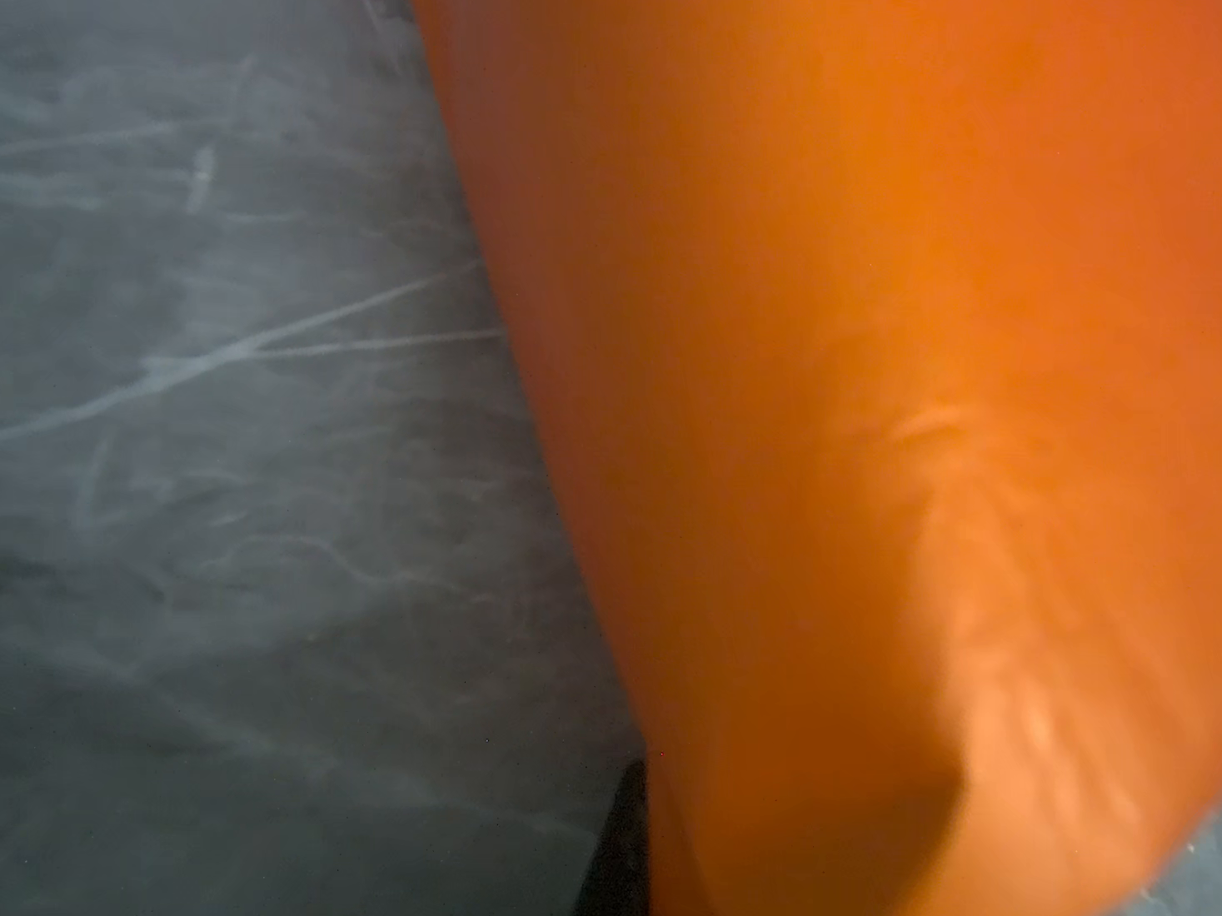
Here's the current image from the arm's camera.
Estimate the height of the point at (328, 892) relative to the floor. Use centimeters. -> 0.0
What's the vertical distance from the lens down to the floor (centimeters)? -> 10.3
